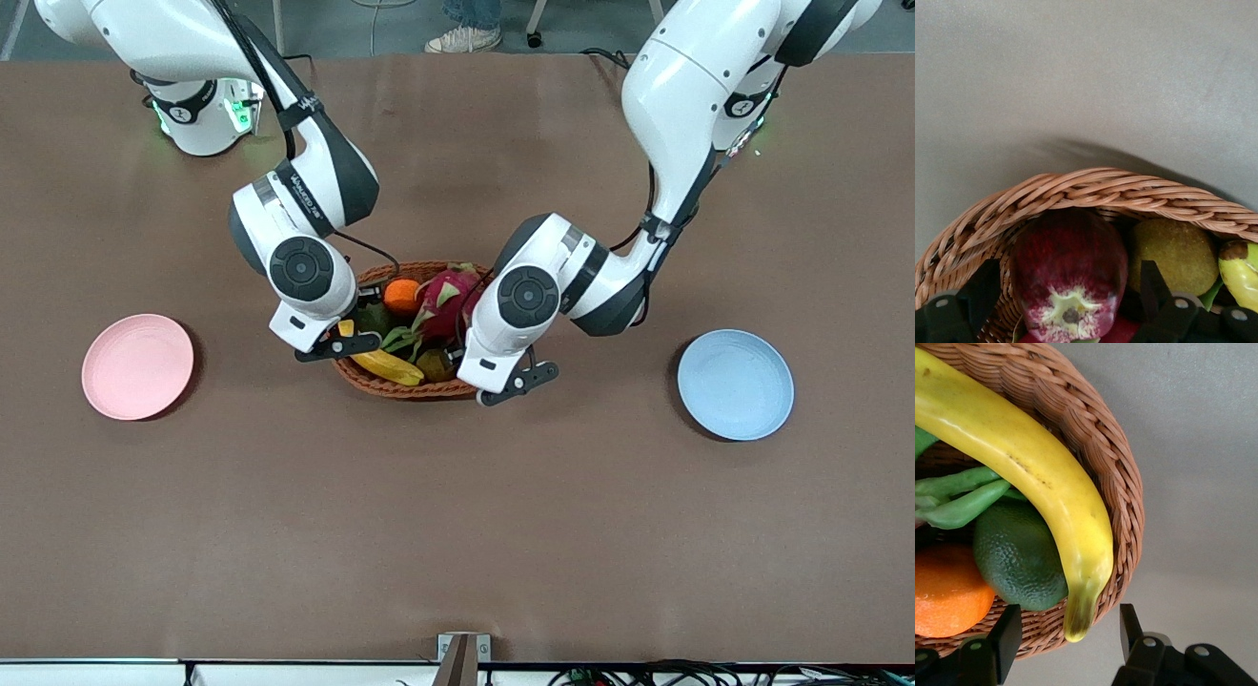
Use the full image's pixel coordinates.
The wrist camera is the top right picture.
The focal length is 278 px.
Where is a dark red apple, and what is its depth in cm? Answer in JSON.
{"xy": [1067, 268], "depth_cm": 13.5}
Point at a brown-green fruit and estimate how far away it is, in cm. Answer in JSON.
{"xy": [1174, 250], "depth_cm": 17.5}
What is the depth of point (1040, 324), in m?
0.133
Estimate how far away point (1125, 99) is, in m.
0.186
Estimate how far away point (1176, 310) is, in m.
0.104
